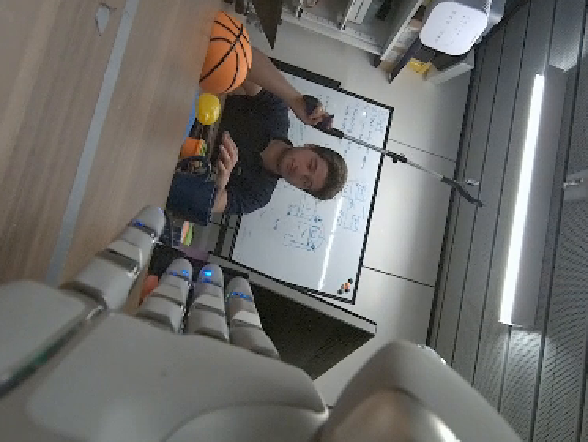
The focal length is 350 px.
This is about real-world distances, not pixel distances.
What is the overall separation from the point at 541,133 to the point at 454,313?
3.409 feet

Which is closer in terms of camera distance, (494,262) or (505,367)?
(505,367)

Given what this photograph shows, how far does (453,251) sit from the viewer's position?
7.824 ft

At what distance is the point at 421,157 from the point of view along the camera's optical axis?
252.6 centimetres

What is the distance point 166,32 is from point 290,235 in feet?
5.70

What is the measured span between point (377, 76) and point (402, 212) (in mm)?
882

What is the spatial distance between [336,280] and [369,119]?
3.118 ft

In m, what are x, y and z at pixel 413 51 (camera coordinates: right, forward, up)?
(0.768, 2.391, 1.000)

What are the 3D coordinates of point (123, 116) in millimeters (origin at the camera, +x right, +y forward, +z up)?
(-140, 288, 78)

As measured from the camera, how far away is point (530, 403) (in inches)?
62.58

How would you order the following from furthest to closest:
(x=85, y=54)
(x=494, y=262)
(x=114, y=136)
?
(x=494, y=262) > (x=114, y=136) > (x=85, y=54)

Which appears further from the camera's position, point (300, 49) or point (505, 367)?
point (300, 49)

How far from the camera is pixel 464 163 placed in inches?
98.59

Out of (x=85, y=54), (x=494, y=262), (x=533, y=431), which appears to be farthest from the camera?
(x=494, y=262)

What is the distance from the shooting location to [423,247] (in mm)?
2501

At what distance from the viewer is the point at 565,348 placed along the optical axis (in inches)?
59.87

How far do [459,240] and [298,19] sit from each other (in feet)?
5.72

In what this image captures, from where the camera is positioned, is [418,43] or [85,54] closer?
[85,54]

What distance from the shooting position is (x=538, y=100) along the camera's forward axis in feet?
6.10

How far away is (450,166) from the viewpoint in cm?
255.3

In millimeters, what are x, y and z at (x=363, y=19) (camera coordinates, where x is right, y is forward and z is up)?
(467, 2533, 1257)

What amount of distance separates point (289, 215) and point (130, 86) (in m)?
1.80

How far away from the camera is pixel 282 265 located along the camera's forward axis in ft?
6.65
